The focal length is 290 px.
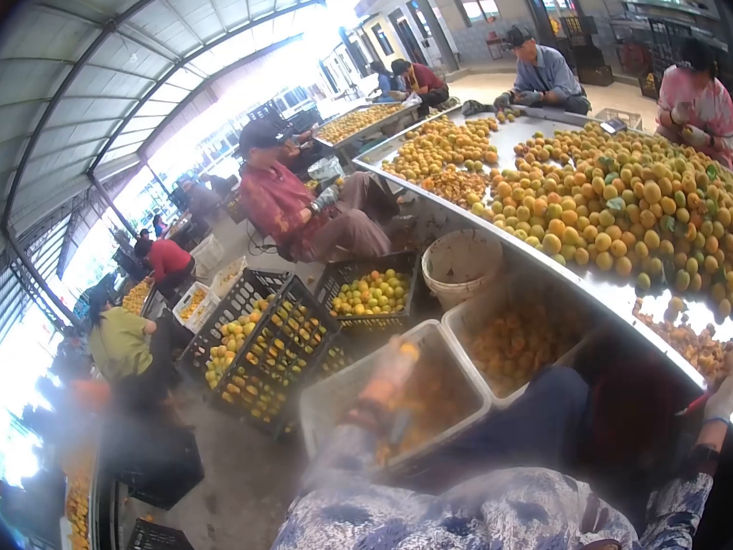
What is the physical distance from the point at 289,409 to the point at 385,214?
1229mm

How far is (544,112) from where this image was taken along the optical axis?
131.5 cm

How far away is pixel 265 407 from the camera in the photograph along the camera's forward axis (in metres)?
0.78

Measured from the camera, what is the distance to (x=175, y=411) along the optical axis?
3.955 feet

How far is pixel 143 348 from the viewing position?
1.25m

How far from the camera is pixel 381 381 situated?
0.46m

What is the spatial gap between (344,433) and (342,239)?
987 mm

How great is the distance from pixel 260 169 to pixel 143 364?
1201mm

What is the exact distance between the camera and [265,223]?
121.3 cm

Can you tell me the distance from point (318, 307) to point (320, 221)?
57.6cm

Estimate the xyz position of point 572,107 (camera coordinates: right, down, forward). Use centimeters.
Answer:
(128.4, -107.7, 126.2)

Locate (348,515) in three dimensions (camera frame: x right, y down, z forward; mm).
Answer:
(-17, 197, 179)

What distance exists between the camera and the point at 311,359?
939mm

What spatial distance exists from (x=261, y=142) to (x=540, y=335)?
132.6cm

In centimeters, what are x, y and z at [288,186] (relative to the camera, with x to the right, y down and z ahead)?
(-36.5, -41.3, 129.1)

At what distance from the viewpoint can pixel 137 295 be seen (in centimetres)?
239.1

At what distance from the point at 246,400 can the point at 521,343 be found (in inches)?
33.15

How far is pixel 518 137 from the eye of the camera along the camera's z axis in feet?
4.20
